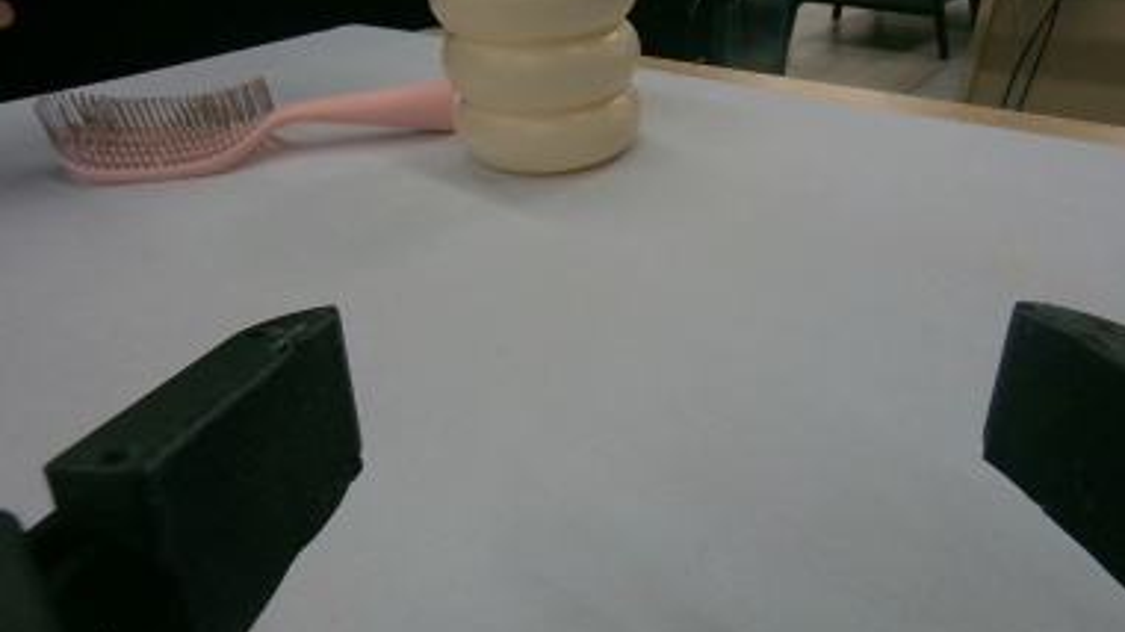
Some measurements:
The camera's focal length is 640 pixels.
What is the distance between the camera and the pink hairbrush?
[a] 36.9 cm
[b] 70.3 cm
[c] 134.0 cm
[a] 36.9 cm
